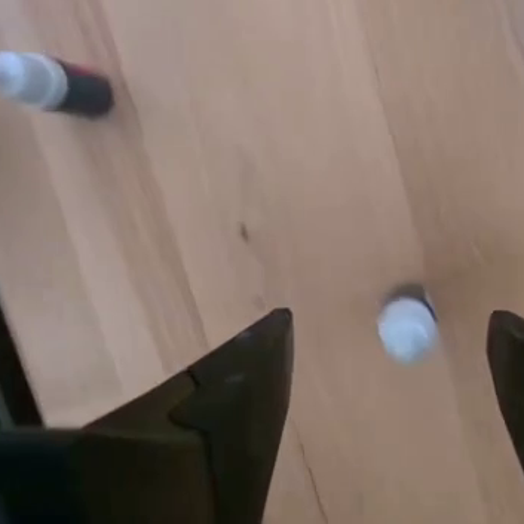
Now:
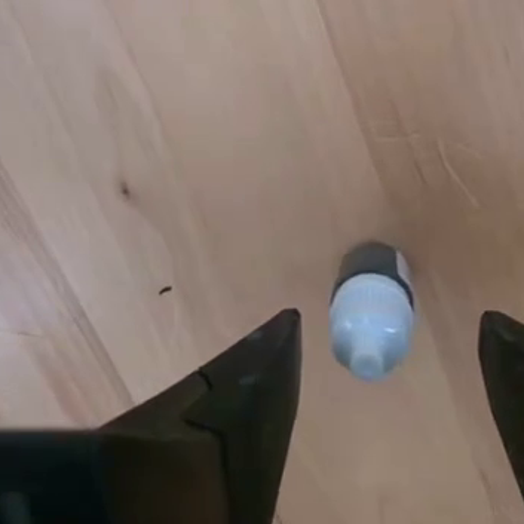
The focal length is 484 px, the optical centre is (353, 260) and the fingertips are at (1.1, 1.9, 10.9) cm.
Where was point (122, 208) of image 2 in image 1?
[240, 245]
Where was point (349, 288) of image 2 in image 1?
[392, 307]
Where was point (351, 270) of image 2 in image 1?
[393, 296]
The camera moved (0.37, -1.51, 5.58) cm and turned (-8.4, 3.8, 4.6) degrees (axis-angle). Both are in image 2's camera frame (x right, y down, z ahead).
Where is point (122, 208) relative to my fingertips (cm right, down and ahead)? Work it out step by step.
Same point in image 1: (240, 245)
Lens distortion: small
With the camera's turn undone = (240, 245) rotated by (8.4, -3.8, -4.6) degrees = (200, 183)
Parallax in x = 200 - 122 = 78 px
Pixels from centre = 200 - 353 = -153 px
Depth = (focal length × move right - pixels from centre × move ahead) / parallax = (484 × 0.37 - (-153) × 5.58) / 78 = (179.08 - (-853.74)) / 78 = 1032.82 / 78 = 13.2 cm
Right of the camera = (x - centre x) × depth / focal length = (122 - 353) × 13.2 / 484 = -6.3 cm
Down from the camera = (y - centre y) × depth / focal length = (208 - 260) × 13.2 / 484 = -1.4 cm
From the fingertips = (right, down, depth) - fingertips = (-6.3, -1.4, 13.2) - (1.1, 1.9, 10.9) = (-7.4, -3.3, 2.3) cm
Between the fingers? no
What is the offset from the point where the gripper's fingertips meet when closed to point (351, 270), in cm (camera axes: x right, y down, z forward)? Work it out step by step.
Same point in image 1: (393, 296)
Lens distortion: small
With the camera's turn undone = (393, 296) rotated by (8.4, -3.8, -4.6) degrees = (361, 223)
Parallax in y = 223 - 270 = -47 px
Pixels from centre = 223 - 260 = -37 px
Depth = (focal length × move down - pixels from centre × move ahead) / parallax = (484 × (-1.51) - (-37) × 5.58) / (-47) = (-730.84 - (-206.46)) / (-47) = -524.38 / (-47) = 11.2 cm
Right of the camera = (x - centre x) × depth / focal length = (351 - 353) × 11.2 / 484 = 0.0 cm
Down from the camera = (y - centre y) × depth / focal length = (270 - 260) × 11.2 / 484 = 0.2 cm
From the fingertips = (right, down, depth) - fingertips = (0.0, 0.2, 11.2) - (1.1, 1.9, 10.9) = (-1.1, -1.7, 0.3) cm
Between the fingers? maybe
